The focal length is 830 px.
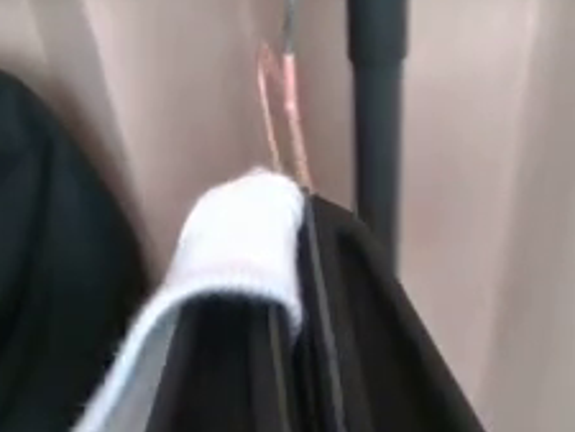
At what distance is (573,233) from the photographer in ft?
2.524

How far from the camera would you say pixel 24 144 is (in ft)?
1.877

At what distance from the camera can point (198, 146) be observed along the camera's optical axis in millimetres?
723

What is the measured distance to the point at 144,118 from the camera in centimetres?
67.8

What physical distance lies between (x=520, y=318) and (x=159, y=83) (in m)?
0.454

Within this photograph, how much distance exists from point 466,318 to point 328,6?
1.334ft

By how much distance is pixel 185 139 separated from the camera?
0.710 meters

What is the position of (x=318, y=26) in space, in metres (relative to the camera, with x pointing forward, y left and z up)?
(0.619, -0.020, 0.137)

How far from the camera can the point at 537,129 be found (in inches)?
28.24

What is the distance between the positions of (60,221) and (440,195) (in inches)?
12.93

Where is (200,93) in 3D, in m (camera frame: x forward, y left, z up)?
(0.684, 0.073, 0.099)

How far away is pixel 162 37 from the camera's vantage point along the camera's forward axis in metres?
0.638

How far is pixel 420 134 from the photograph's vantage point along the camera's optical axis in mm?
680

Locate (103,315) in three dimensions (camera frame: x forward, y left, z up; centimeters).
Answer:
(67.0, 15.2, -8.2)

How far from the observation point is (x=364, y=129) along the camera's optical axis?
34.8 cm
